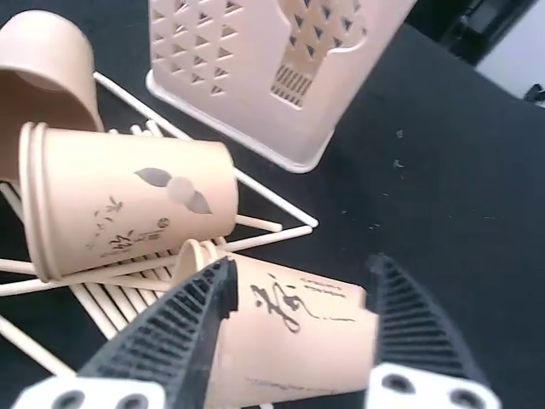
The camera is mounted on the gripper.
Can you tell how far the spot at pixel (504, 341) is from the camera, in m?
Estimated at 0.255 m.
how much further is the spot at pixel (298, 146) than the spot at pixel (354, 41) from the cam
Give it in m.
Around 0.069 m deeper.
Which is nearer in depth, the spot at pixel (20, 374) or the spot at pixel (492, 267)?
The closer one is the spot at pixel (20, 374).
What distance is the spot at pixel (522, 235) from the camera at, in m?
I'd estimate 0.300 m.
